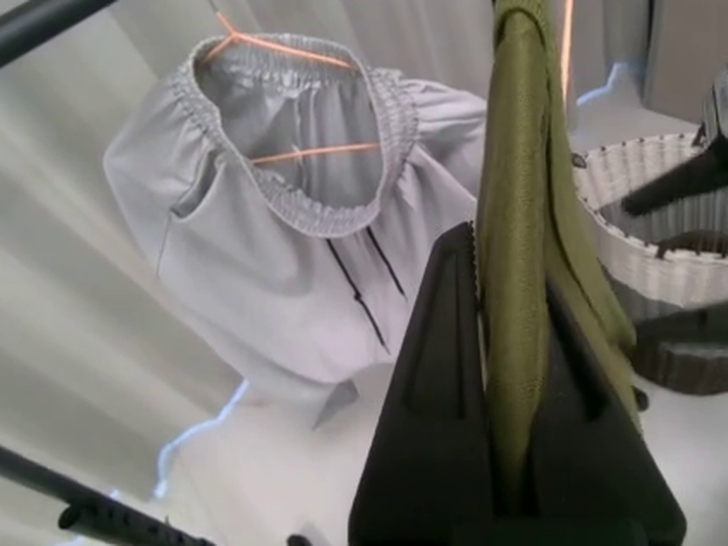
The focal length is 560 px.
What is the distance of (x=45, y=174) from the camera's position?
104.7 cm

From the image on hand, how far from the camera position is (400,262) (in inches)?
24.22

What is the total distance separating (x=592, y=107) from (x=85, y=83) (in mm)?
1575

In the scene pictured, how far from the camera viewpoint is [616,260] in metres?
0.957

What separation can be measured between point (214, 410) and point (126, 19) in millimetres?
1016

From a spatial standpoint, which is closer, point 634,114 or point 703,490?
point 703,490

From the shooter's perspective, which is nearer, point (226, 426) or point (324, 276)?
point (324, 276)

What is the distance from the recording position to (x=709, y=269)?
826 mm

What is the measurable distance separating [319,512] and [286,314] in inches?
28.71

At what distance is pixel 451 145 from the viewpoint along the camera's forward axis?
526mm

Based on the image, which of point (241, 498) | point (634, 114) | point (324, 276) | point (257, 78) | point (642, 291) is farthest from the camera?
point (634, 114)

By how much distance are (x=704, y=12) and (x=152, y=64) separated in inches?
57.30

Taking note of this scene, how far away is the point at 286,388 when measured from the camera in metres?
0.877

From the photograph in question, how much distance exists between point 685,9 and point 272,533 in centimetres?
179.6

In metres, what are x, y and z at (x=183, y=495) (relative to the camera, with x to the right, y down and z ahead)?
(-0.452, 0.568, 1.490)

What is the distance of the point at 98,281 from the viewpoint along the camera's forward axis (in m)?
1.210

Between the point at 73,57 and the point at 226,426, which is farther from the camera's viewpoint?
the point at 226,426

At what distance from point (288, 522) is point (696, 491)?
0.892 metres

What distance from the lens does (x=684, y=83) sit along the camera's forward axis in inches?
64.43

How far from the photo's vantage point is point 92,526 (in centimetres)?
61.0

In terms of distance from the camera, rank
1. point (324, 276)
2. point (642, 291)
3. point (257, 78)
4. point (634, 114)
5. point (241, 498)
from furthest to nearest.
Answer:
point (634, 114) → point (241, 498) → point (642, 291) → point (324, 276) → point (257, 78)

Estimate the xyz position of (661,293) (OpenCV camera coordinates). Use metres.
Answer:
(0.527, 0.038, 0.930)

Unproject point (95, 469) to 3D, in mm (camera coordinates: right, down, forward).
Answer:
(-620, 460, 1389)
